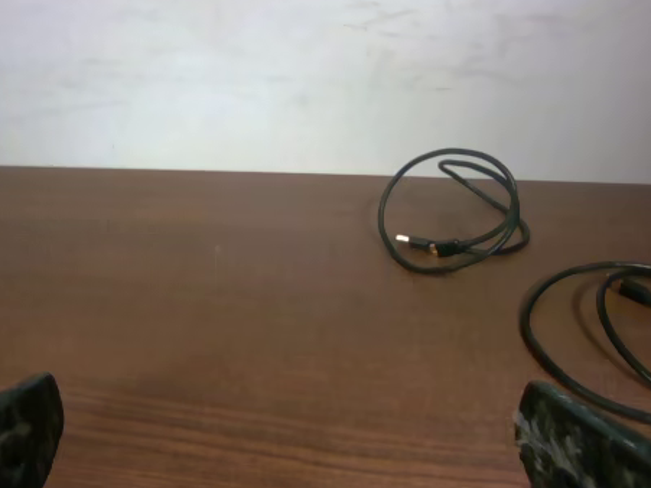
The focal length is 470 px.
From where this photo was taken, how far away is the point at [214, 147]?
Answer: The depth is 62.0 cm.
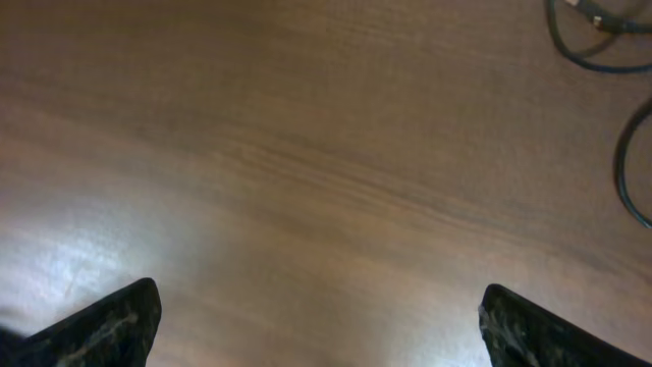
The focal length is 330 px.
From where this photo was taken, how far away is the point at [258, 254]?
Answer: The depth is 38.7 cm.
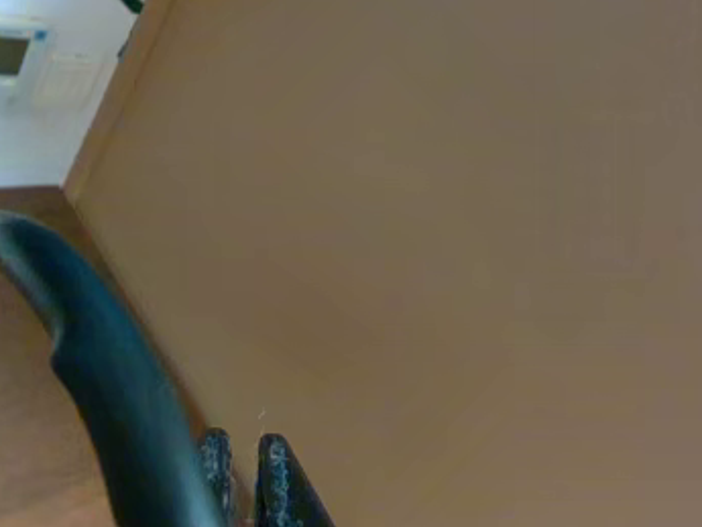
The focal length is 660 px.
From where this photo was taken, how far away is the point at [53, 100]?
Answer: The depth is 78.0 cm.
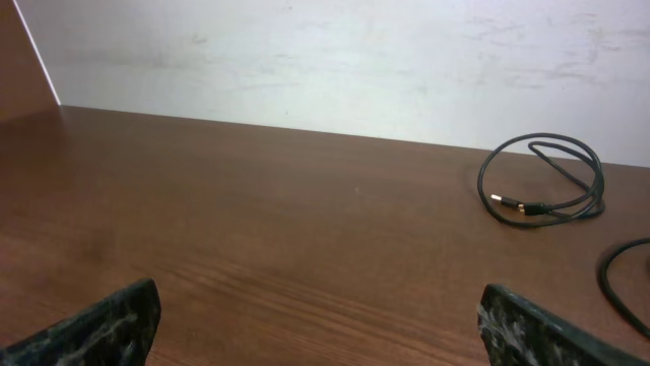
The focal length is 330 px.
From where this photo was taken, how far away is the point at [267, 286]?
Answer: The depth is 32.4 cm.
